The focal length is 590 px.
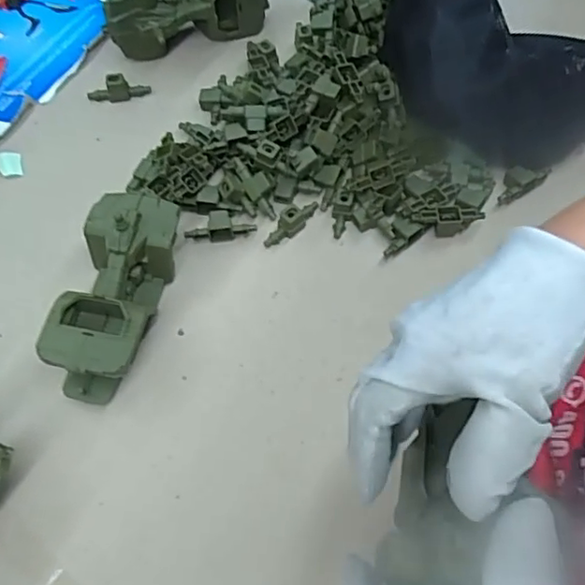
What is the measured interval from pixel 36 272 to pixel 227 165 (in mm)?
212

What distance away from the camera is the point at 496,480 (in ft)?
0.749

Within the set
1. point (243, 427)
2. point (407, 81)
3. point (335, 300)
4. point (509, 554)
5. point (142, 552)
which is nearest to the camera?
point (509, 554)

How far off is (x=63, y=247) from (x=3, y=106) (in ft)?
0.654

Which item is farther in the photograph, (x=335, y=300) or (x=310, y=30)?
(x=310, y=30)

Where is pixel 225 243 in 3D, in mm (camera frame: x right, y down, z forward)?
(-65, -47, 573)

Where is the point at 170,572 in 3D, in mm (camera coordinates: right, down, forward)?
(-92, 212, 447)

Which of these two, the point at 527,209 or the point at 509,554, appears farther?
the point at 527,209

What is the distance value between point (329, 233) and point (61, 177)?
0.933 ft

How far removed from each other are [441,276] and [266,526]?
276 mm

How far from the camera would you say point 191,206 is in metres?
0.579

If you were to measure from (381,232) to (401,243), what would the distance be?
25 millimetres

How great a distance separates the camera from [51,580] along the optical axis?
44.1cm

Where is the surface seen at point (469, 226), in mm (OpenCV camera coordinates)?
(172, -64, 570)

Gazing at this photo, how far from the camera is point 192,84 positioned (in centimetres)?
66.5

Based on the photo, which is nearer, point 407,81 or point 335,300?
point 335,300

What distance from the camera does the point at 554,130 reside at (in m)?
0.618

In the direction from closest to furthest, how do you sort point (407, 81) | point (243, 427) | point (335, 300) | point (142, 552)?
1. point (142, 552)
2. point (243, 427)
3. point (335, 300)
4. point (407, 81)

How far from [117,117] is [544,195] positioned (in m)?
0.456

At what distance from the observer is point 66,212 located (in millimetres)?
603

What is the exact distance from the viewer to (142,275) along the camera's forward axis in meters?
0.536

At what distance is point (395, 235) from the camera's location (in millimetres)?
559

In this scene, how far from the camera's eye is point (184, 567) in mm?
449
